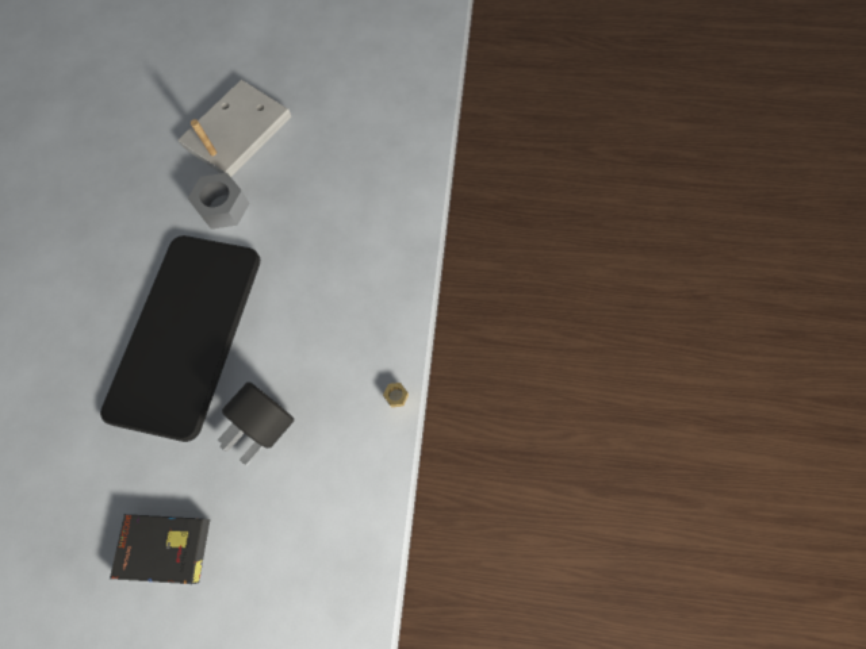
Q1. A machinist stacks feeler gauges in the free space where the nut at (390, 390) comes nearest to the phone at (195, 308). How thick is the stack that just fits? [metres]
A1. 0.125 m.

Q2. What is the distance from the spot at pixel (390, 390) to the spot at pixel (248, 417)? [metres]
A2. 0.101 m.

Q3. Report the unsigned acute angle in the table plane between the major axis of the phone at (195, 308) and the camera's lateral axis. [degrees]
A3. 77 deg.

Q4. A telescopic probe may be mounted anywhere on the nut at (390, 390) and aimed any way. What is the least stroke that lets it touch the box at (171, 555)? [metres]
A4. 0.146 m.

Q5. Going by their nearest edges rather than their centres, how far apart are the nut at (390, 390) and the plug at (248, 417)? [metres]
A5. 0.065 m.

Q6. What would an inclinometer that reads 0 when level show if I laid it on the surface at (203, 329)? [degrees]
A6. 0 deg.

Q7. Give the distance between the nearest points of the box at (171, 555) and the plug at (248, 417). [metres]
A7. 0.043 m.

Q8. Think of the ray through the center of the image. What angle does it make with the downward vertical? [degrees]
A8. 20 deg.

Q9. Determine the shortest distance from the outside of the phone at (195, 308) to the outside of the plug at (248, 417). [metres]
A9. 0.020 m.

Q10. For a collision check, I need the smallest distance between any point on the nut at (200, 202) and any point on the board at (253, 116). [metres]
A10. 0.008 m.

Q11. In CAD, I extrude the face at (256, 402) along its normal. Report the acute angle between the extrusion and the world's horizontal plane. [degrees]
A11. 89 deg.

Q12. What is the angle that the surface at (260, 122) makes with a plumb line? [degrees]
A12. 90 deg.

